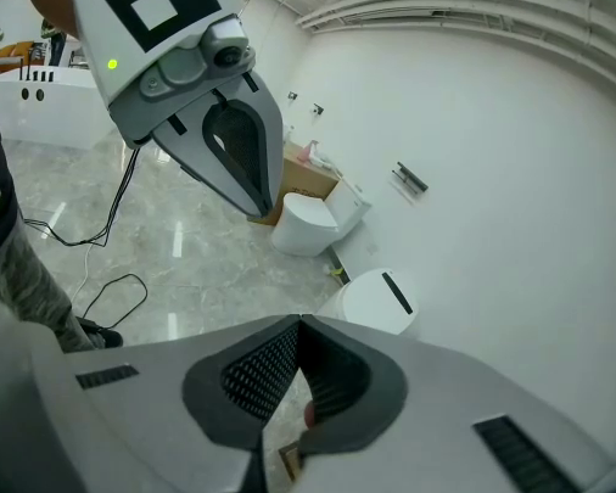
[request] Of point (408, 108) and point (449, 302), is the latter farther from the camera? Yes or no?
[reply] no
[request] Determine the distance from point (197, 183) to point (149, 129). Roughly is fine.
[reply] 1845 mm
[request] Depth reading at point (448, 145)? Roughly is fine.
[reply] 1059 mm
